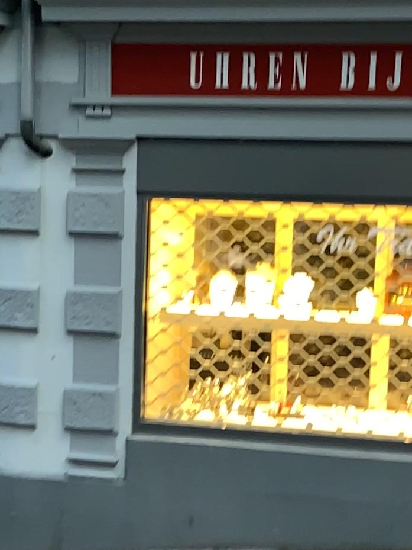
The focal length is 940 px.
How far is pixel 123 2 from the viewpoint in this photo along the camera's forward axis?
195 inches

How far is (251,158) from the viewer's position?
5.00 m

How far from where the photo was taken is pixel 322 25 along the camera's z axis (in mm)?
4712

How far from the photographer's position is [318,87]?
16.0 ft

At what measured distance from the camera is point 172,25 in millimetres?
4921

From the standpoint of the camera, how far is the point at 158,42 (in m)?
5.04

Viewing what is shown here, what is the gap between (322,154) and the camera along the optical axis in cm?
492
